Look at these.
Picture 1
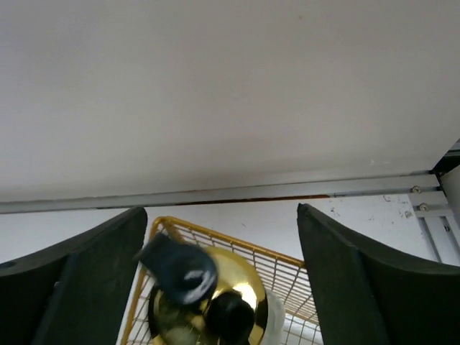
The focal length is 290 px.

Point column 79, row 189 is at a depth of 461 millimeters.
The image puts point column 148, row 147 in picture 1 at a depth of 374 millimeters.
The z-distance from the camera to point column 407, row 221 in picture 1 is 399 millimeters.
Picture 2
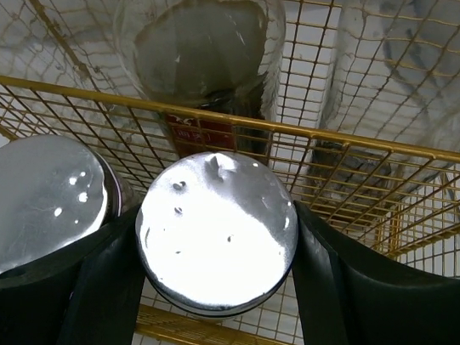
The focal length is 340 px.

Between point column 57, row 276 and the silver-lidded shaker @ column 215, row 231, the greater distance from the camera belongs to the silver-lidded shaker @ column 215, row 231.
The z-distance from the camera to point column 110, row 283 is 95 millimeters.
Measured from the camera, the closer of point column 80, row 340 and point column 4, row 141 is point column 80, row 340.
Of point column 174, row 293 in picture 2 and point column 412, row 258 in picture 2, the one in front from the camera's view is point column 174, row 293 in picture 2.
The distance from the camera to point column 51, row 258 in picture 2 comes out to 88 millimeters.
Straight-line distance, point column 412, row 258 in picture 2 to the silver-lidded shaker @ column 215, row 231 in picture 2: 237 millimeters.
